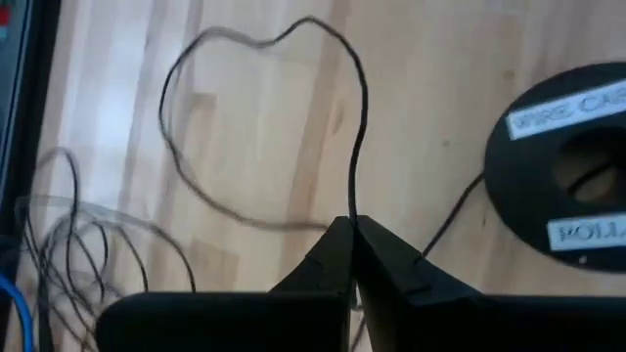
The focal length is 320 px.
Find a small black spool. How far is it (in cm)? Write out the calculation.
Pixel: (577, 102)
Edge pixels: (555, 76), (555, 258)
Span in the image = 258 - 76 = 182 px
Physical span: about 6.5 cm
Depth = focal length * physical span / span in the image = 320 * 6.5 / 182 = 11.4 cm
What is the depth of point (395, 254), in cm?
7.4
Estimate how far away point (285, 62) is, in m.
0.20
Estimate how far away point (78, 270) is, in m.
0.27
